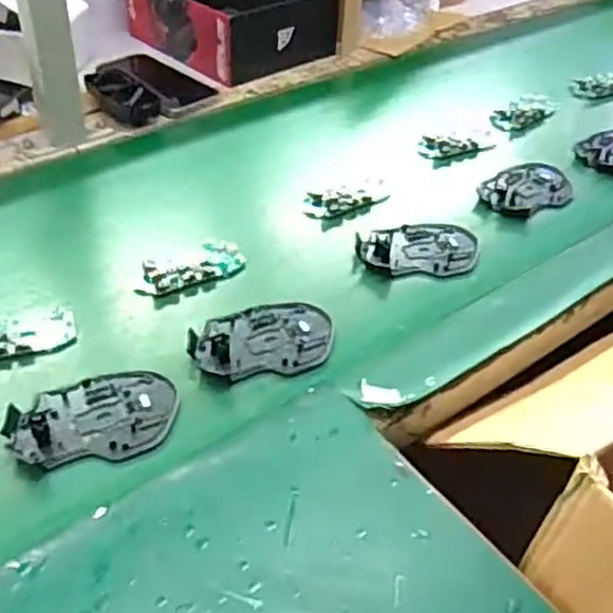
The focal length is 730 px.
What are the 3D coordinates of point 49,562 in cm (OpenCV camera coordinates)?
(-14.9, 14.8, 42.2)

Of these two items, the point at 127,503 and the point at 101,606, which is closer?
the point at 101,606

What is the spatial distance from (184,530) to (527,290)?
36.3cm

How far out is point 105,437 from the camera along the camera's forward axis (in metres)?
0.50

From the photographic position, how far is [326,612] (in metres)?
0.42

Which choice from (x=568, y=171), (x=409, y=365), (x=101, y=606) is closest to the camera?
(x=101, y=606)

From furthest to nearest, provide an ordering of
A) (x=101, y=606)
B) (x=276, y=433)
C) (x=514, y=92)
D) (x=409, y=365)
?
1. (x=514, y=92)
2. (x=409, y=365)
3. (x=276, y=433)
4. (x=101, y=606)

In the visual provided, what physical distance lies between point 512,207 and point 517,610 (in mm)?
413

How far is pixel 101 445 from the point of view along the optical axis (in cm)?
49.4

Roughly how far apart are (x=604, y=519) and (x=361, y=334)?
0.24 m

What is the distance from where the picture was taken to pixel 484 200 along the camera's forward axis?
0.75 meters

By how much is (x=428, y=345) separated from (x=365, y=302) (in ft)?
0.23

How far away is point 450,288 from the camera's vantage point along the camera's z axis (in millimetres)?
641

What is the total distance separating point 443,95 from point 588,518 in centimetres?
64.3

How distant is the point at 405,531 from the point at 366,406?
9.5 centimetres

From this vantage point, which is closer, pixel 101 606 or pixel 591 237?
pixel 101 606

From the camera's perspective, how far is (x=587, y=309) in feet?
2.14

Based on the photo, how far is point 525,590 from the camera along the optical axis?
0.44 metres

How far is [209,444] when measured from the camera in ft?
1.64

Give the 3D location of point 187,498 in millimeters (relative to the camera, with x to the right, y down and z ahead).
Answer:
(-75, 121, 463)

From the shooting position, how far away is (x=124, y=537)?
440 mm

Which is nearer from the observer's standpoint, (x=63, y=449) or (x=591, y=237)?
(x=63, y=449)

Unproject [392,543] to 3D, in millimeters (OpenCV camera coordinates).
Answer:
(52, 145, 455)
